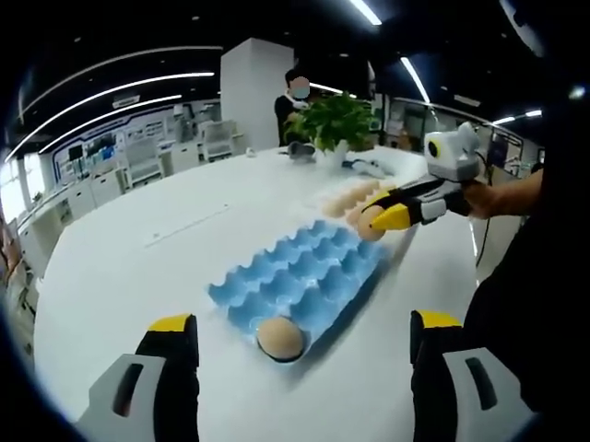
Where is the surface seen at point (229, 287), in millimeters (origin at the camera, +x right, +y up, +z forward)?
(-92, -81, 230)

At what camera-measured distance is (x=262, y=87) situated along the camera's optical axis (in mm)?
2599

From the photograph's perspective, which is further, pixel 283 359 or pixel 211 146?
pixel 211 146

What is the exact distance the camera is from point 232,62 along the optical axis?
8.062ft

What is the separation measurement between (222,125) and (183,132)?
2.712ft

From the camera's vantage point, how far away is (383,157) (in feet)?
3.518

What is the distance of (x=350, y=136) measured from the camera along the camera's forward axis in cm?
70.1

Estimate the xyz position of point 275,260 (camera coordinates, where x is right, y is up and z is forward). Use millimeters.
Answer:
(-37, -52, 278)

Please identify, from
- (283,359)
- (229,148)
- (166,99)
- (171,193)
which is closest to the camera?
(283,359)

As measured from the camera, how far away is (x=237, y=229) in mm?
385

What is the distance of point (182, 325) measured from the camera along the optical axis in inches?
3.06

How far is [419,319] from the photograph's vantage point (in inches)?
3.19

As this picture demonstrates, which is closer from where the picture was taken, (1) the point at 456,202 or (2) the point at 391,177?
(1) the point at 456,202

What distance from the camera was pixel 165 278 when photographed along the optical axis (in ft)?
0.841

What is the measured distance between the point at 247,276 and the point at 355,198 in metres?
0.295

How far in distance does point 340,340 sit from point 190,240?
1.066ft

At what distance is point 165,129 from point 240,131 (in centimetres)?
408.2

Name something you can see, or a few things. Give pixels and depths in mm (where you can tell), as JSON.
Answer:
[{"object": "potted plant", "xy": [336, 124], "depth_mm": 635}, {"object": "blue egg tray", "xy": [304, 276]}, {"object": "standing person", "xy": [293, 97]}]
